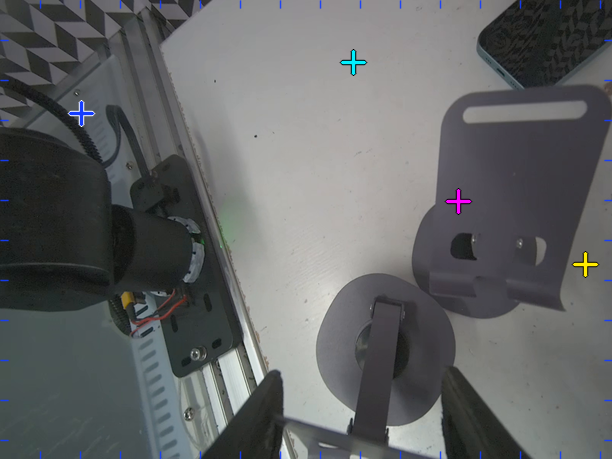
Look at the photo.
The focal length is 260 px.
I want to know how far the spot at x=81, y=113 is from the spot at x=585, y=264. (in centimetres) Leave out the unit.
56.4
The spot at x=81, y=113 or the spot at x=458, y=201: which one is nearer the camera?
spot at x=458, y=201
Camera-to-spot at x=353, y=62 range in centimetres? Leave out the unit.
24.3
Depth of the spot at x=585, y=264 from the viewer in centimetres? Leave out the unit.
13.6
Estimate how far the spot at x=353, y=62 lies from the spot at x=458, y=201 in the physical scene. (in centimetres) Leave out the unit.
19.4
